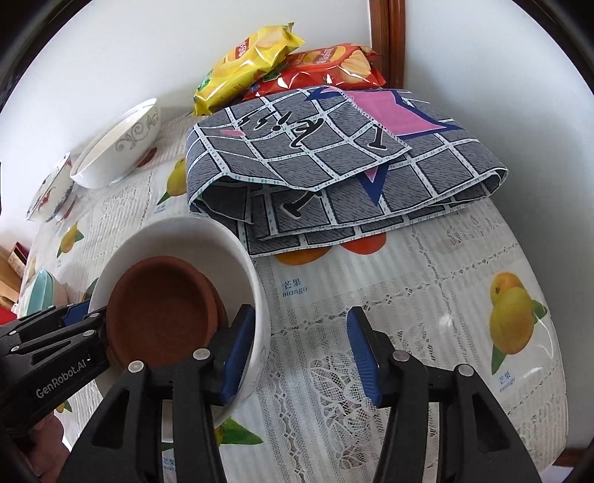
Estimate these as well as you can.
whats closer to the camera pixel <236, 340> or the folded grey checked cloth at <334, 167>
pixel <236, 340>
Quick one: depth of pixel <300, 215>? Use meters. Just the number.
0.151
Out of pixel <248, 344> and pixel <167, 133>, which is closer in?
pixel <248, 344>
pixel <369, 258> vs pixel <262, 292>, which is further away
pixel <369, 258>
